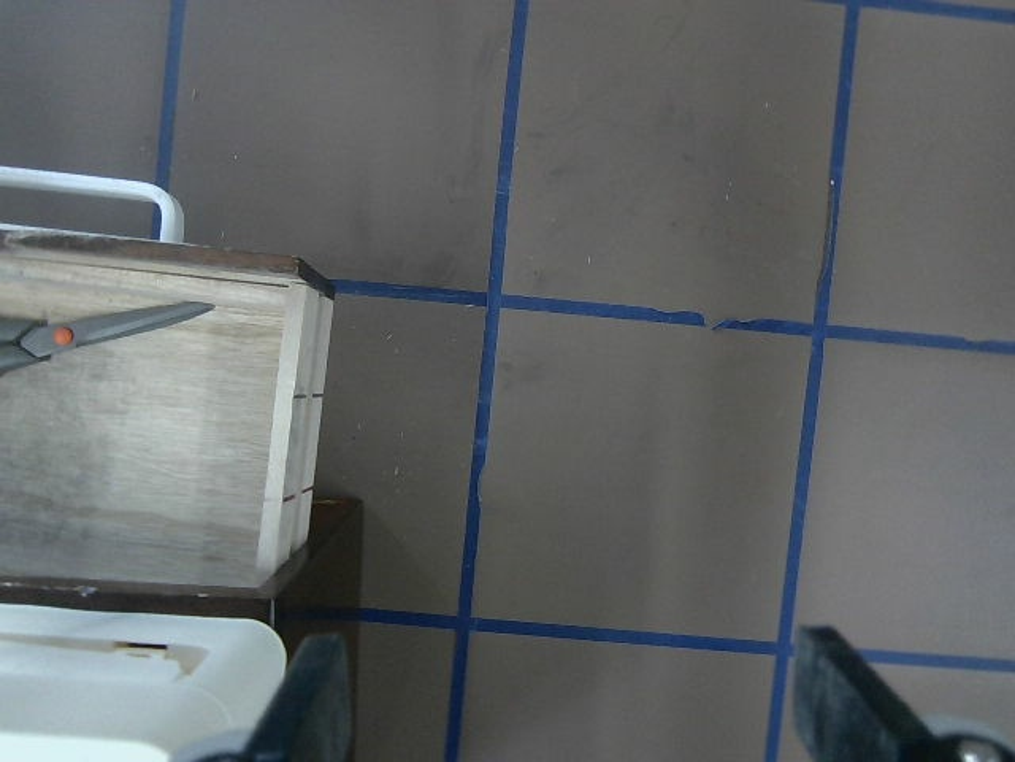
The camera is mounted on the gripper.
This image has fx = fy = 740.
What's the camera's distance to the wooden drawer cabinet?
41.1 centimeters
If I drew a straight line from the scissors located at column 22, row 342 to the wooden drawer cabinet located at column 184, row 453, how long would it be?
10.7 centimeters
